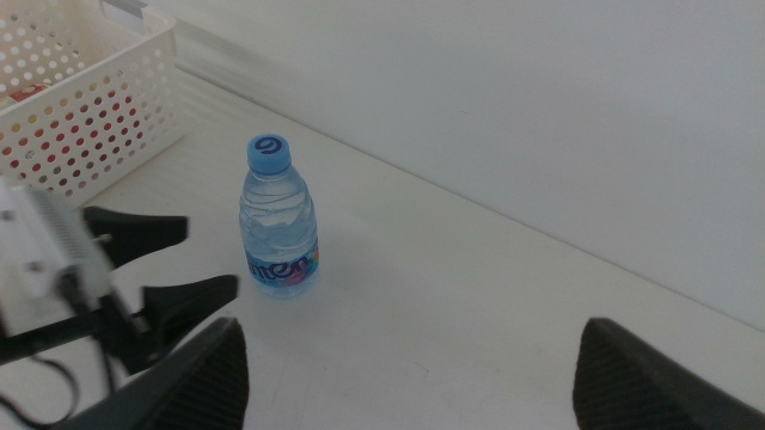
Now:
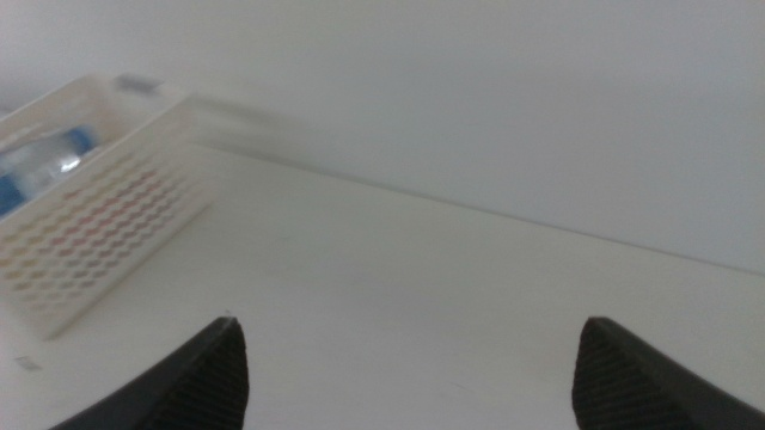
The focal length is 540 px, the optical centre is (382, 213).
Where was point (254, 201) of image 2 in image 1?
[232, 140]
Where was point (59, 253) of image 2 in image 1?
[33, 166]
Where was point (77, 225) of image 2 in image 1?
[50, 140]
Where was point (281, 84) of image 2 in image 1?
[279, 26]
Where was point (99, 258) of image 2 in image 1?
[68, 176]
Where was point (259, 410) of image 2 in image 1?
hidden
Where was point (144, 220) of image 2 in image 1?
[118, 143]
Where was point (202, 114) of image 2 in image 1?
[187, 37]
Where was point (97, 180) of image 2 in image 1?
[77, 97]
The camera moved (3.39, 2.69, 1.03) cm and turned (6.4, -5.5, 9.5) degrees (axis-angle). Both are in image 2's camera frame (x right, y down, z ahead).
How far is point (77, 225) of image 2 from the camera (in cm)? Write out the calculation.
Same point in image 1: (50, 140)
Lens distortion: small
Without the rotation = (50, 140) rotated by (-6.4, 5.5, -9.5) degrees = (116, 251)
Shift in x = 116 - 77 = 39 px
Pixels from centre = 116 - 382 = -266 px
Depth = (focal length * move right - pixels from centre * move ahead) / shift = (540 * 3.39 - (-266) * 1.03) / 39 = (1830.6 - (-273.98)) / 39 = 2104.58 / 39 = 54.0 cm
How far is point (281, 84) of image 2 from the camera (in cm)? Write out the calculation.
Same point in image 1: (279, 26)
Lens distortion: small
Without the rotation = (279, 26) rotated by (-6.4, 5.5, -9.5) degrees = (311, 108)
Shift in x = 311 - 281 = 30 px
Pixels from centre = 311 - 382 = -71 px
Depth = (focal length * move right - pixels from centre * move ahead) / shift = (540 * 3.39 - (-71) * 1.03) / 30 = (1830.6 - (-73.13)) / 30 = 1903.73 / 30 = 63.5 cm
